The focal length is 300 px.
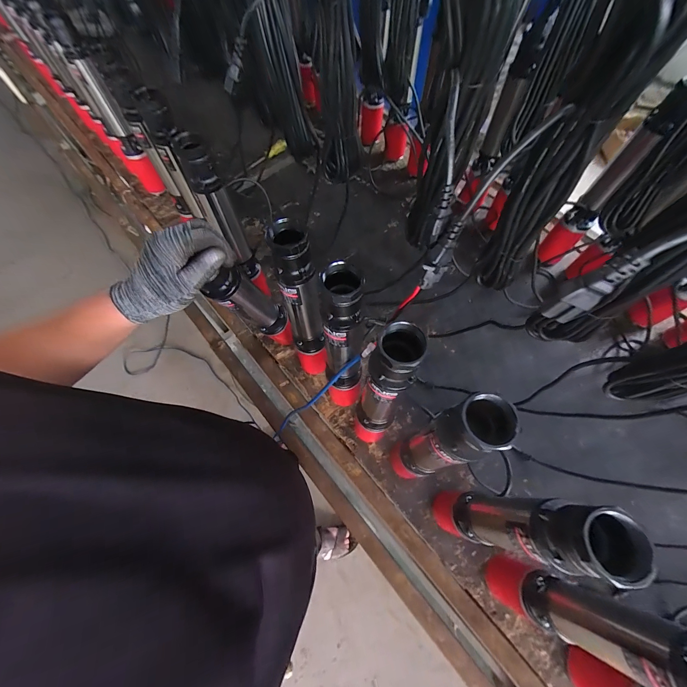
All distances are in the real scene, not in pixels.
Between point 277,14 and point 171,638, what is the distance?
0.712 metres

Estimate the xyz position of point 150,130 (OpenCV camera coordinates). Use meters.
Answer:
(-0.392, -0.432, 0.617)

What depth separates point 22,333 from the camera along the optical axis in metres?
0.358

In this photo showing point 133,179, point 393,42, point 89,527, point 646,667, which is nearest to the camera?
point 89,527

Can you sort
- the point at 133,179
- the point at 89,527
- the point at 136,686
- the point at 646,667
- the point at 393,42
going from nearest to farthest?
1. the point at 136,686
2. the point at 89,527
3. the point at 646,667
4. the point at 393,42
5. the point at 133,179

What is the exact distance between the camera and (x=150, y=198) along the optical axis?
106.6 cm

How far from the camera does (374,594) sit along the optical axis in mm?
1178

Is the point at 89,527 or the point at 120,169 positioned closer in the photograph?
the point at 89,527

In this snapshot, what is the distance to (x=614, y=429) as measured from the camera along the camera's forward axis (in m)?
0.693

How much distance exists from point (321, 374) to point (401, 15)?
0.765m

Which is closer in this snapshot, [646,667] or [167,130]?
[646,667]

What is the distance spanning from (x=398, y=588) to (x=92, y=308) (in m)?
0.694

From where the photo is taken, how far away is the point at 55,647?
150 mm

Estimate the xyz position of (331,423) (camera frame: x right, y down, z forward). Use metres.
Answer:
(-0.029, 0.188, 0.720)

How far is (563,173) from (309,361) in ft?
1.951

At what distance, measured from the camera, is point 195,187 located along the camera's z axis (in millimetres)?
534

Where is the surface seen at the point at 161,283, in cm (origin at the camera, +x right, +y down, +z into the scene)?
(-21.1, -6.9, 35.2)

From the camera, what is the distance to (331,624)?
45.05 inches

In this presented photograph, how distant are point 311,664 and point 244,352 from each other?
1264 millimetres

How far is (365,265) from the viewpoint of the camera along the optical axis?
96.6 cm

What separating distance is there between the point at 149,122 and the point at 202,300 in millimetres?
940

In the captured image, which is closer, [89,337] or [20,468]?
[20,468]

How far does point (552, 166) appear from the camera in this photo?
29.4 cm
